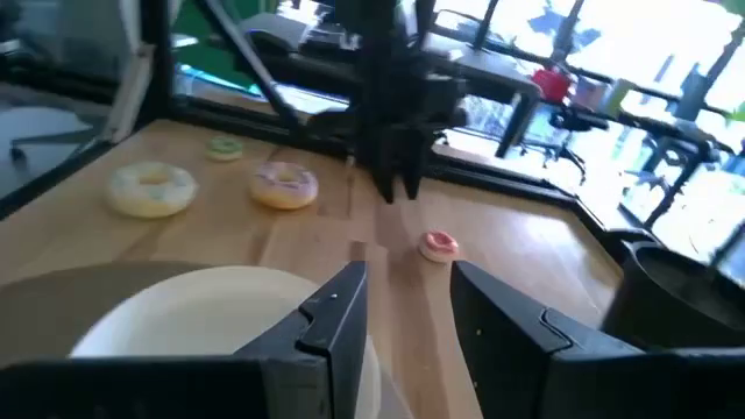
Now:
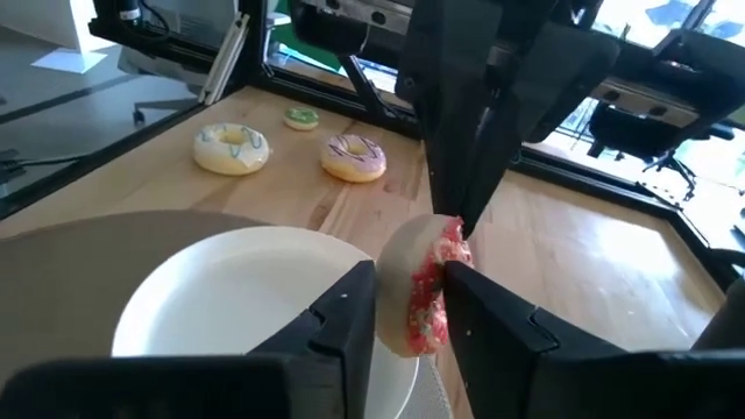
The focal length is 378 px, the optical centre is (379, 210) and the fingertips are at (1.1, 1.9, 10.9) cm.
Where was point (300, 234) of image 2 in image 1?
[244, 272]
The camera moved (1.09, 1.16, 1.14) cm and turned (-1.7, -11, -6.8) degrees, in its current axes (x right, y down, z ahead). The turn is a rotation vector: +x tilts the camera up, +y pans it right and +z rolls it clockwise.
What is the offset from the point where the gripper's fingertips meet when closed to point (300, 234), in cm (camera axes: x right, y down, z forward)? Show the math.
In image 1: (244, 272)
Lens distortion: small, but the parallax is too slight for a reliable depth
Estimated depth ≈ 33.4 cm
Right of the camera = (x - centre x) * depth / focal length = (300 - 379) * 33.4 / 378 = -7.0 cm
Down from the camera = (y - centre y) * depth / focal length = (234 - 210) * 33.4 / 378 = 2.1 cm
From the fingertips = (right, down, depth) - fingertips = (-7.0, 2.1, 33.4) - (1.1, 1.9, 10.9) = (-8.1, 0.2, 22.5) cm
Would closing now pinch that exact spot? no
